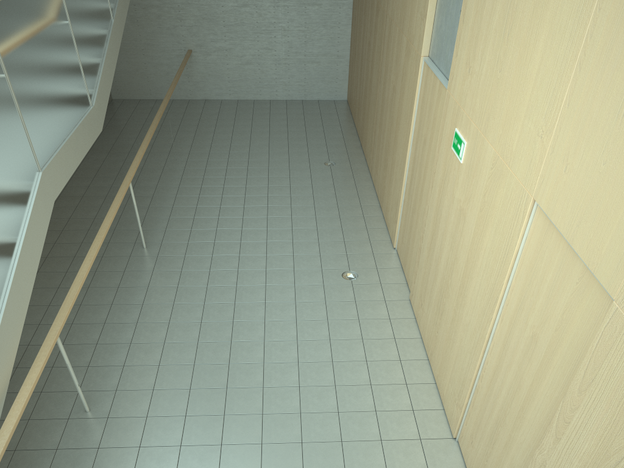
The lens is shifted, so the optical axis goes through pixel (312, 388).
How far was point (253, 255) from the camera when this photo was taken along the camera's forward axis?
6.21 meters

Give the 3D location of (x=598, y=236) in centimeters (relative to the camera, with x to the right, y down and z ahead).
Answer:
(123, -65, 222)

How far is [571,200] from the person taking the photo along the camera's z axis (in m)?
2.42

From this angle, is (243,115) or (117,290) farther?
(243,115)

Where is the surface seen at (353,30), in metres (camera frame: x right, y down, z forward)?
(0.76, -6.49, 9.38)

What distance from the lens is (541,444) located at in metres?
2.76

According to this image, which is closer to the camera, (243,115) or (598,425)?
(598,425)

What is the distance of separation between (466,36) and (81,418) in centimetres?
416

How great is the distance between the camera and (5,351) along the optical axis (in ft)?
10.8

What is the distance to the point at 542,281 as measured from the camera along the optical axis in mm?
2772

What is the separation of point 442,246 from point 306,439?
79.0 inches

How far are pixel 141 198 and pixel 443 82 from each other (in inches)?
178

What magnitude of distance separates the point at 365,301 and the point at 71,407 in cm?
308

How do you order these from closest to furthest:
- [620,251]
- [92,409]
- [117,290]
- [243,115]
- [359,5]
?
[620,251], [92,409], [117,290], [359,5], [243,115]

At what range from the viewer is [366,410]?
4445 mm

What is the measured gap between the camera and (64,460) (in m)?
4.02

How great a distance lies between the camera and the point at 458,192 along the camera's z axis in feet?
13.0

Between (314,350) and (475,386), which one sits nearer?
(475,386)

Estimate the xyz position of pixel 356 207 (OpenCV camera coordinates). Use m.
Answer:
(0.61, -2.51, 7.15)

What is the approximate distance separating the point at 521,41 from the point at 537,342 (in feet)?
5.49

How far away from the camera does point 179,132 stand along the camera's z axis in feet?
29.8

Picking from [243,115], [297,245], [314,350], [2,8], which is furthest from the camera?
[243,115]

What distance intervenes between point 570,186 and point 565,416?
3.56 ft
